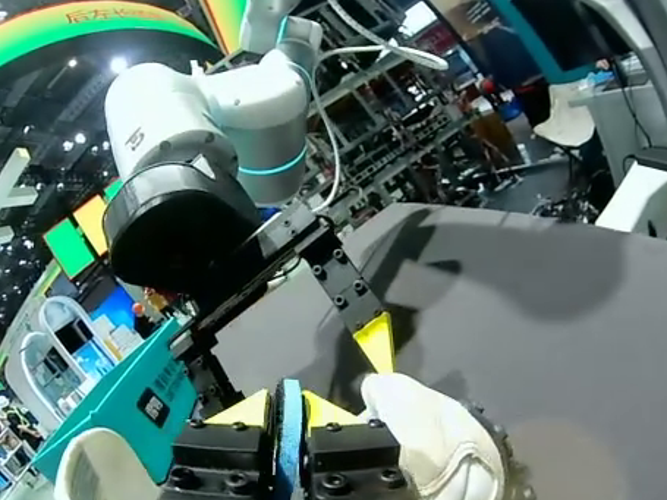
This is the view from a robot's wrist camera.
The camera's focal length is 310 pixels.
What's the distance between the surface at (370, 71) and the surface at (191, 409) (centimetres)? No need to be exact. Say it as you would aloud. two hundred forty-two centimetres
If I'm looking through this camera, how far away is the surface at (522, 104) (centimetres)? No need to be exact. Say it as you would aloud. three hundred two centimetres
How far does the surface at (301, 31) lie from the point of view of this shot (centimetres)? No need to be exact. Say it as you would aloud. forty-eight centimetres
